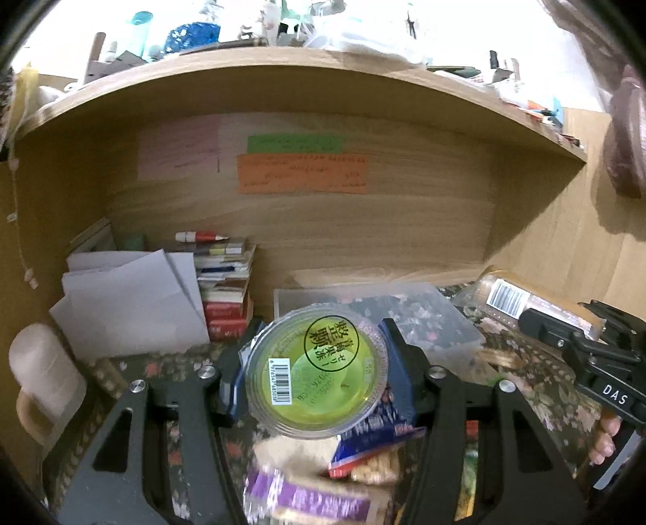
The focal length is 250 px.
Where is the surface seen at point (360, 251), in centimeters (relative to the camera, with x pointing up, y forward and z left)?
(1.6, 44.0, -6.7)

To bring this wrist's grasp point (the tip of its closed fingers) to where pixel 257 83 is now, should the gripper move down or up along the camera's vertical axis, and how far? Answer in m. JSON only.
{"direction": "up", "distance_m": 0.185}

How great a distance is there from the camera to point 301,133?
0.34 metres

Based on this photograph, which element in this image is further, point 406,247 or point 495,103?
point 406,247

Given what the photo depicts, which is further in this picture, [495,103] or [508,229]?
[508,229]

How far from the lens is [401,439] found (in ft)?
0.49

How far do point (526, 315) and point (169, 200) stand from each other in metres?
0.46

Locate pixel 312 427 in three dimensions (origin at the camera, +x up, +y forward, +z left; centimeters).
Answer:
(-6.7, 8.3, 0.4)

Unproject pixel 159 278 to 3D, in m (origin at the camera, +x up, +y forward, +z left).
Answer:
(-0.021, 0.250, 0.196)

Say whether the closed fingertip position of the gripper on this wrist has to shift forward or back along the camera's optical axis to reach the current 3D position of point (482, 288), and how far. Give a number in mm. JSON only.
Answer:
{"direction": "forward", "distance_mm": 32}

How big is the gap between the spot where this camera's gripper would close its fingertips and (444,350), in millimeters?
186

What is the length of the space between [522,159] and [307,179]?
43.0cm

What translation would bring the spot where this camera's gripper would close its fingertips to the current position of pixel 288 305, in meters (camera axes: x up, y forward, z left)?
(-0.030, 0.224, 0.051)

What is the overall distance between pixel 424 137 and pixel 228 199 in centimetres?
34.1

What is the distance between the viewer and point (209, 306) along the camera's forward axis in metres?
0.31

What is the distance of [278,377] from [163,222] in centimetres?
37.5

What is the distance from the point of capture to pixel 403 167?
1.263ft

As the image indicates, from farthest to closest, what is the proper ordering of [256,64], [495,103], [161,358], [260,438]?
[161,358] > [260,438] > [495,103] > [256,64]

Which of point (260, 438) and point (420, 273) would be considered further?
point (420, 273)

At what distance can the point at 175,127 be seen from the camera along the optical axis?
28.8 centimetres

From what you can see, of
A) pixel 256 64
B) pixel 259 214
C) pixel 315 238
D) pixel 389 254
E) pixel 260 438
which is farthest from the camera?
pixel 389 254

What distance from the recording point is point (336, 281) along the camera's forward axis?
17.97 inches

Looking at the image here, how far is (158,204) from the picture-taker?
332 millimetres

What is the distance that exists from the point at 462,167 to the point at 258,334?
0.47 m

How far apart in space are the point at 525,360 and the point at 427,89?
16.54 inches

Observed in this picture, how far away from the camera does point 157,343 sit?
0.27 metres

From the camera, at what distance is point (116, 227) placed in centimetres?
32.4
